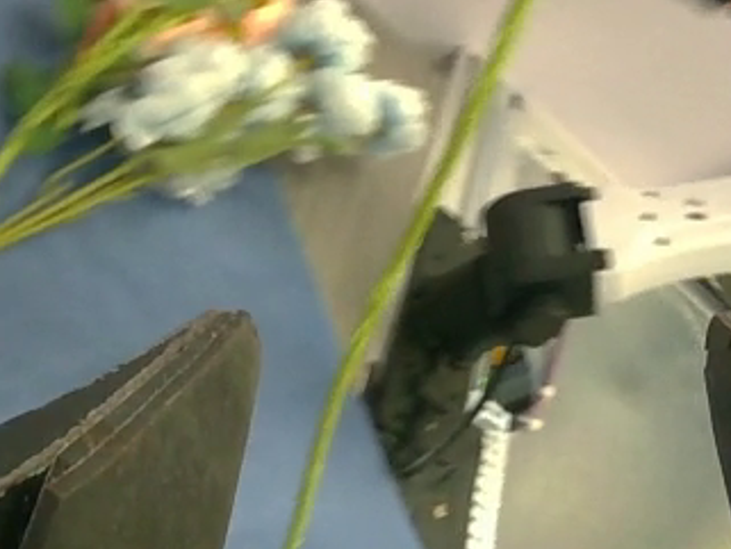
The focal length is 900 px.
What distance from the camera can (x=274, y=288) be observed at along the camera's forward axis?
0.567 meters

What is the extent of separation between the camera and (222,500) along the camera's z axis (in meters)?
0.135

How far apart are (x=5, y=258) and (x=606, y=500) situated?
0.467 m

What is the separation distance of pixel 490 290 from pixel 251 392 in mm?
426

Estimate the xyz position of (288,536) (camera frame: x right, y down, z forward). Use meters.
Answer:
(-0.039, 0.139, 0.497)

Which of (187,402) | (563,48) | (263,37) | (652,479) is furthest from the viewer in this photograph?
(563,48)

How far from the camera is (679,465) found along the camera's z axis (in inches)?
30.67

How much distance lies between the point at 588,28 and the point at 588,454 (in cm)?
37.5

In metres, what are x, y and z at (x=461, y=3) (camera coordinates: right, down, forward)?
(0.085, -0.242, 0.784)

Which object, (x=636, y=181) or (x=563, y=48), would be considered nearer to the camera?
(x=563, y=48)

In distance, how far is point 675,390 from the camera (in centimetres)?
82.8

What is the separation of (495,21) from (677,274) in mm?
349

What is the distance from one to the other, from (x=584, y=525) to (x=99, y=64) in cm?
45.8

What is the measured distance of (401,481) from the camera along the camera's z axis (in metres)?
0.565

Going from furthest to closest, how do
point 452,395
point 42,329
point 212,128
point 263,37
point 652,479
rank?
1. point 652,479
2. point 452,395
3. point 263,37
4. point 212,128
5. point 42,329

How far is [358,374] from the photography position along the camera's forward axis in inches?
22.94

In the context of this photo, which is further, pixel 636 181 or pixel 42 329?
pixel 636 181

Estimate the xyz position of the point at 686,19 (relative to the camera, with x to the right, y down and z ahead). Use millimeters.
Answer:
(283, -225, 748)

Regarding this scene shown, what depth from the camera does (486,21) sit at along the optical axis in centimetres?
79.1

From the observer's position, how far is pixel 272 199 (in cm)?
59.6

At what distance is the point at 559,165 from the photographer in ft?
2.807

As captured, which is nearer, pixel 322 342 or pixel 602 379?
pixel 322 342

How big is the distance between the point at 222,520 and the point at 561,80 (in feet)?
2.496
